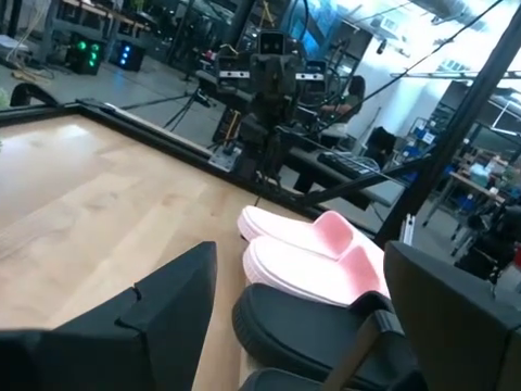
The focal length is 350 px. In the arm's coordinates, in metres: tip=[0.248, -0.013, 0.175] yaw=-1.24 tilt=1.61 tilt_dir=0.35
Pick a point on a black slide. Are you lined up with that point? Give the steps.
Black slide: at (297, 327)
Going straight down, the gripper lands: below the picture
Offset right in the picture ≈ 0.064 m
Offset up in the picture ≈ 0.139 m
Picture right, in the arm's axes = (cos(yaw), sin(yaw)) = (cos(-1.24), sin(-1.24)) = (0.325, -0.946)
Picture up, in the arm's axes = (-sin(yaw), cos(yaw)) = (0.946, 0.325)
Move = offset right × picture right + offset up × picture up = 0.064 × (0.325, -0.946) + 0.139 × (0.946, 0.325) = (0.152, -0.015) m
Goal = tip + move = (0.248, -0.013) + (0.152, -0.015) = (0.400, -0.028) m
Distance to move = √(0.152² + (-0.015)²) = 0.153 m
Lined up (within 0.02 m)? 0.153 ≥ 0.02, so no
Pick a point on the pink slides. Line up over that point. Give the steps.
Pink slides: at (314, 255)
Going straight down, the gripper lands: below the picture
Offset right in the picture ≈ 0.094 m
Offset up in the picture ≈ 0.287 m
Picture right, in the arm's axes = (cos(yaw), sin(yaw)) = (cos(-1.24), sin(-1.24)) = (0.325, -0.946)
Picture up, in the arm's axes = (-sin(yaw), cos(yaw)) = (0.946, 0.325)
Move = offset right × picture right + offset up × picture up = 0.094 × (0.325, -0.946) + 0.287 × (0.946, 0.325) = (0.302, 0.004) m
Goal = tip + move = (0.248, -0.013) + (0.302, 0.004) = (0.550, -0.009) m
Distance to move = √(0.302² + 0.004²) = 0.302 m
Lined up to begin with (within 0.02 m)? 0.302 ≥ 0.02, so no
